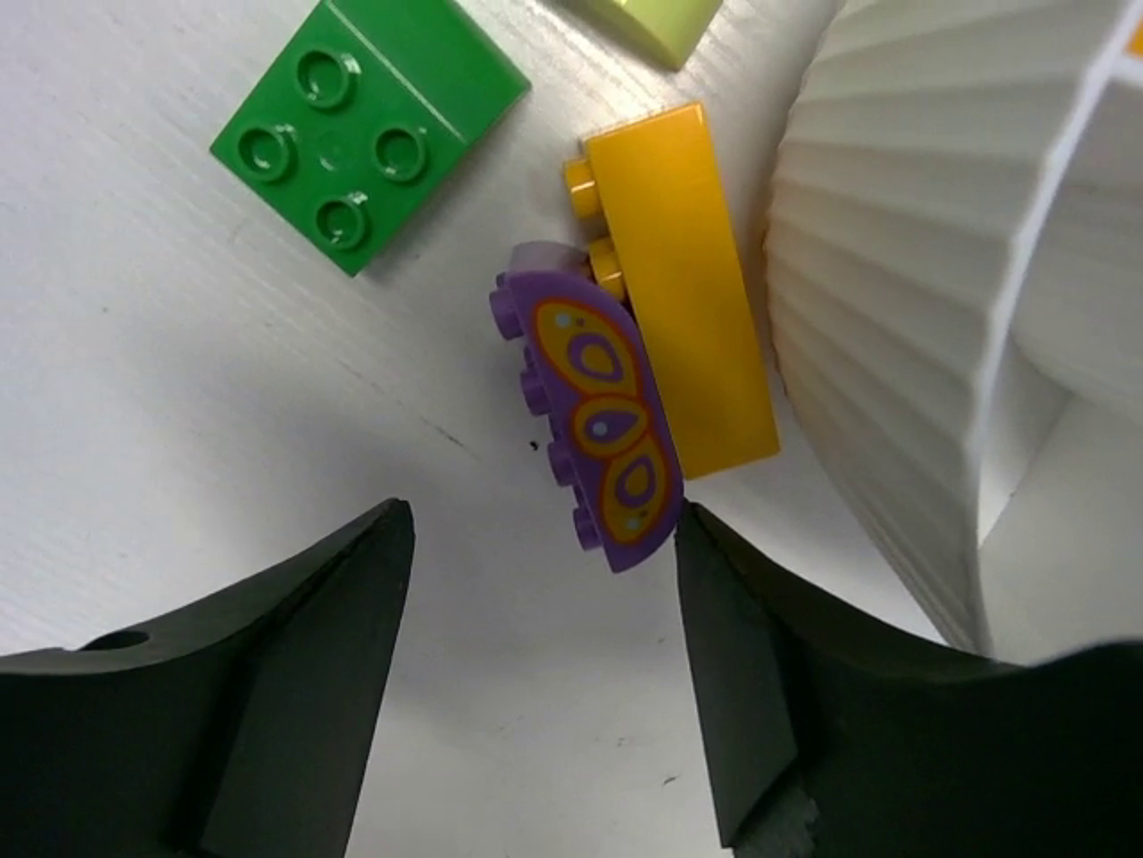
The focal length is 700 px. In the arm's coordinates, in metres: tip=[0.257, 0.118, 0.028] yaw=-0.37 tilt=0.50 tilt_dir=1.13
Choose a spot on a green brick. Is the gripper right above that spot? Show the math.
Green brick: pixel (383, 90)
Going straight down, the gripper lands at: (542, 478)
Error right in the picture ≈ -0.026 m
Error up in the picture ≈ 0.081 m
Picture right, in the arm's axes = (cos(yaw), sin(yaw)) = (cos(-0.37), sin(-0.37)) = (0.932, -0.362)
Picture up, in the arm's axes = (-sin(yaw), cos(yaw)) = (0.362, 0.932)
Move = error right × picture right + error up × picture up = -0.026 × (0.932, -0.362) + 0.081 × (0.362, 0.932) = (0.005, 0.085) m
Goal = tip + move = (0.257, 0.118) + (0.005, 0.085) = (0.262, 0.203) m
Length of the move = √(0.005² + 0.085²) = 0.085 m
Lined up (within 0.02 m)? 0.085 ≥ 0.02, so no
